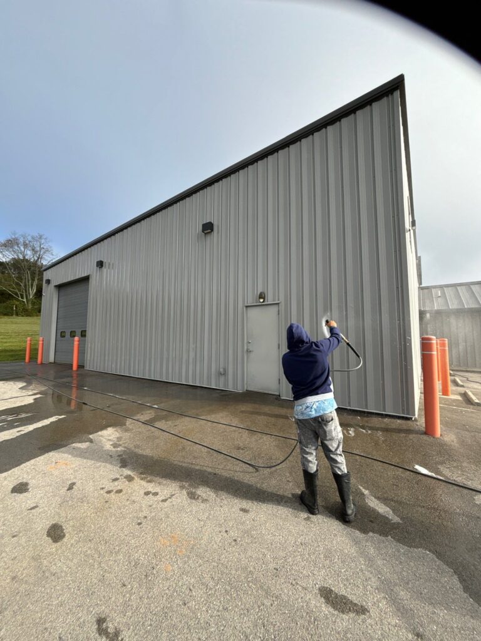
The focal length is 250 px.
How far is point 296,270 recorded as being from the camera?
5.70 metres

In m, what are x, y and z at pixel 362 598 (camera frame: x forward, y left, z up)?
(1.36, -0.65, -1.49)

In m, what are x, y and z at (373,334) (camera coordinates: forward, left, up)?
(4.74, -2.49, -0.26)

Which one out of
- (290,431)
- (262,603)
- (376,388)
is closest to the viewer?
(262,603)

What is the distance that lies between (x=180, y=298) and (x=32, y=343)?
1913cm

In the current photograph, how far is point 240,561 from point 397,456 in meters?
2.39

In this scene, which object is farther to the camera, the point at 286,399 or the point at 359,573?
the point at 286,399

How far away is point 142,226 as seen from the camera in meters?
9.46

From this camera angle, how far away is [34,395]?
6.34 m

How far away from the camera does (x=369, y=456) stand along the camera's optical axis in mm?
3057

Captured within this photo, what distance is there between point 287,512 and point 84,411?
4488 mm

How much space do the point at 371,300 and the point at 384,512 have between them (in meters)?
3.60

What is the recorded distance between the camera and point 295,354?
7.39 feet

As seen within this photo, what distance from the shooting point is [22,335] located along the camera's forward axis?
22219mm

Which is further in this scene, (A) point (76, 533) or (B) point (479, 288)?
(B) point (479, 288)

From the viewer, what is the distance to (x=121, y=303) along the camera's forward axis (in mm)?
10023

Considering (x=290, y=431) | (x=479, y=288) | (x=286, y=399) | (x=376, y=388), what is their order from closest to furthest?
1. (x=290, y=431)
2. (x=376, y=388)
3. (x=286, y=399)
4. (x=479, y=288)

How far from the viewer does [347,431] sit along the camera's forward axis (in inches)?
152

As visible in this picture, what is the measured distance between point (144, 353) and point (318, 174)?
7.53 m

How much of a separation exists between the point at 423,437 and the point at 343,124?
598 cm

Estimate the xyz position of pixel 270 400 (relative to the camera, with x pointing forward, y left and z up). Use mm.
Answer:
(5652, -662, -1778)

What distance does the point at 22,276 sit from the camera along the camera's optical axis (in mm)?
33531
